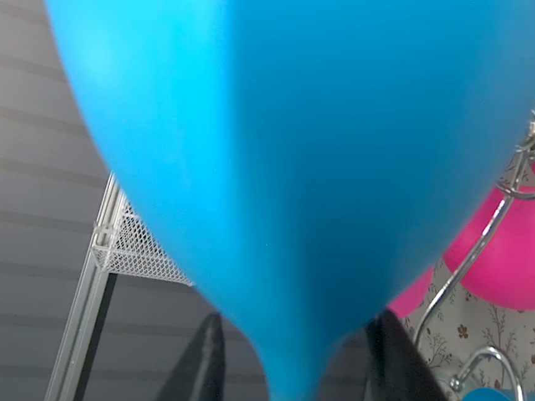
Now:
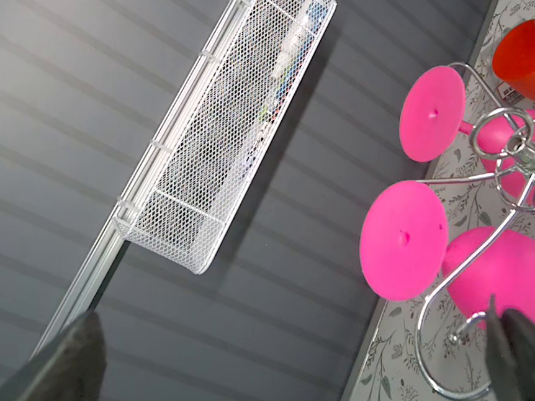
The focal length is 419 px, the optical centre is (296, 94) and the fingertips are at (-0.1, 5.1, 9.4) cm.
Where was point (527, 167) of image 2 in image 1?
[520, 144]
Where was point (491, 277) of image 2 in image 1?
[500, 255]
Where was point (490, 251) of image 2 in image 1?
[494, 234]
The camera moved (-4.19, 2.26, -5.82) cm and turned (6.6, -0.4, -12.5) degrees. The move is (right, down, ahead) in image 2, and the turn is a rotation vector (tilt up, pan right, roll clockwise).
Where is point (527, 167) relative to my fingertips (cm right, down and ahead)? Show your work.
Same point in image 1: (520, 144)
Lens distortion: small
Without the rotation = (520, 144) rotated by (-6.6, 0.4, 12.5) degrees = (508, 243)
Disparity in y = 243 − 167 = 76 px
Pixels from centre = 243 − 94 = 149 px
Depth = (focal length × move down − pixels from centre × move ahead) / disparity = (419 × 2.26 − 149 × (-5.82)) / 76 = (946.94 − (-867.18)) / 76 = 1814.12 / 76 = 23.9 cm
Right of the camera ≈ 13.2 cm
Down from the camera ≈ 3.9 cm
Offset = (right, down, depth) − fingertips = (13.2, 3.9, 23.9) − (-0.1, 5.1, 9.4) = (13.3, -1.2, 14.5) cm
Between the fingers? no
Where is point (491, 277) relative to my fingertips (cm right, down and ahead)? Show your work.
Same point in image 1: (500, 255)
Lens distortion: small
Without the rotation = (500, 255) rotated by (-6.6, 0.4, 12.5) degrees = (468, 358)
Disparity in y = 358 − 277 = 81 px
Pixels from centre = 358 − 94 = 264 px
Depth = (focal length × move down − pixels from centre × move ahead) / disparity = (419 × 2.26 − 264 × (-5.82)) / 81 = (946.94 − (-1536.48)) / 81 = 2483.42 / 81 = 30.7 cm
Right of the camera ≈ 14.3 cm
Down from the camera ≈ 12.6 cm
Offset = (right, down, depth) − fingertips = (14.3, 12.6, 30.7) − (-0.1, 5.1, 9.4) = (14.4, 7.5, 21.3) cm
Between the fingers? no
